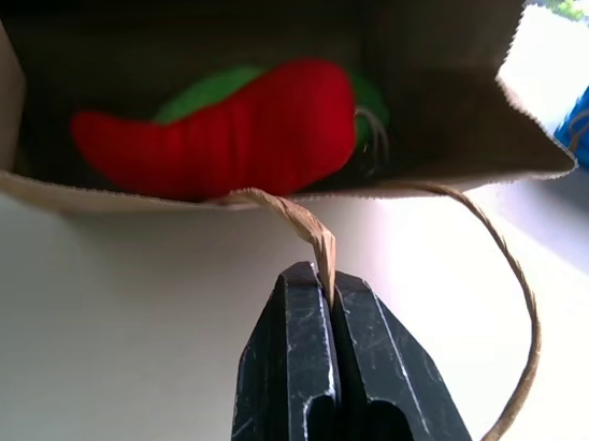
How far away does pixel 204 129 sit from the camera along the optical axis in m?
0.18

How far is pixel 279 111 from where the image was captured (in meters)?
0.18

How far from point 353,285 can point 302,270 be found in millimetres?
10

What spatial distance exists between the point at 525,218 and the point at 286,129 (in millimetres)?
162

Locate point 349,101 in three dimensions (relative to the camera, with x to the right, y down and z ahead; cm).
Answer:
(2.4, -5.2, 18.9)

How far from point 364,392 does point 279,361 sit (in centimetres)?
1.3

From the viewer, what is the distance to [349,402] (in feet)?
0.20

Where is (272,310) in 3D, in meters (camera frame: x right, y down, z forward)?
(-0.004, 0.015, 0.072)

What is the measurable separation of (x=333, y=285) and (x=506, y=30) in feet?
0.41

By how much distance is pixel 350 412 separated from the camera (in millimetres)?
60

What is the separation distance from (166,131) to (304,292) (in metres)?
0.12

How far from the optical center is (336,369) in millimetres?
62

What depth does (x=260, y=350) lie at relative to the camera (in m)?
0.07

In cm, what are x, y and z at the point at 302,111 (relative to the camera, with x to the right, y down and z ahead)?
(0.3, -4.6, 17.8)

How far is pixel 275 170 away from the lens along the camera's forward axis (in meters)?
0.18

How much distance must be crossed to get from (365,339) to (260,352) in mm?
16

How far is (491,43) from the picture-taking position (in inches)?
6.00

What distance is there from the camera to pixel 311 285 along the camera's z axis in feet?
0.25
